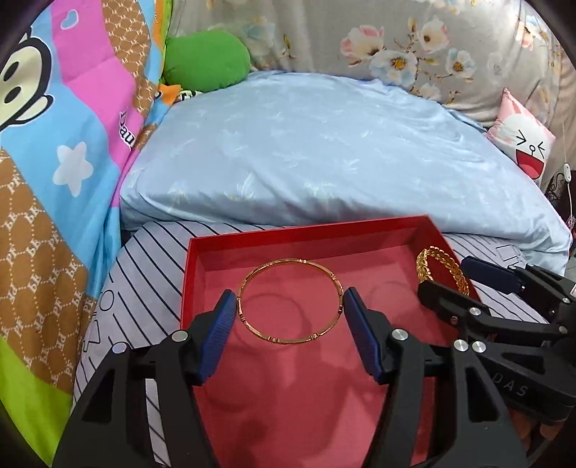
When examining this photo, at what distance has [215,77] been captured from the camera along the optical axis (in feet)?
1.89

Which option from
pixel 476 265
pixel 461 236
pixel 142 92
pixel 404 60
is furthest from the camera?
pixel 404 60

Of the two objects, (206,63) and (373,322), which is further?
(206,63)

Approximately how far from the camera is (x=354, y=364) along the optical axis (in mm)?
153

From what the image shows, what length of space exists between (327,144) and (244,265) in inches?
9.06

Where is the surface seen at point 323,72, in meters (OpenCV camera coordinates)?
(0.151, -0.683, 0.745)

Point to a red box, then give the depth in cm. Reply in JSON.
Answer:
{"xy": [428, 224], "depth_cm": 20.3}

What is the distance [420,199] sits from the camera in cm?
25.3

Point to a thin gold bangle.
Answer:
[247,280]

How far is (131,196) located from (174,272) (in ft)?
0.42

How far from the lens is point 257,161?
0.27m

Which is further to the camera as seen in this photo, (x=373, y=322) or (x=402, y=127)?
(x=402, y=127)

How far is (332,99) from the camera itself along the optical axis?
1.742 feet

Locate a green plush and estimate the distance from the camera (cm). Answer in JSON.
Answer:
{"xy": [205, 58], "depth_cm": 52.9}

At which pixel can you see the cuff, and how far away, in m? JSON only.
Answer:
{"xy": [440, 261], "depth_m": 0.185}

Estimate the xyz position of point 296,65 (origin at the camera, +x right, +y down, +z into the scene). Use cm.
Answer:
(3.5, -69.8, 72.5)

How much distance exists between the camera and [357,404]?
12.9 cm

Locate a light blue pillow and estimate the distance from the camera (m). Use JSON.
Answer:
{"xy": [305, 150], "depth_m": 0.304}

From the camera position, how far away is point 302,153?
0.30 meters

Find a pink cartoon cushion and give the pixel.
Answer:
(521, 144)

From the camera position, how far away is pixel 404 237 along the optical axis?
0.23 m

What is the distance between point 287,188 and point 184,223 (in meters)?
0.13

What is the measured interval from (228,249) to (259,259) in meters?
0.03
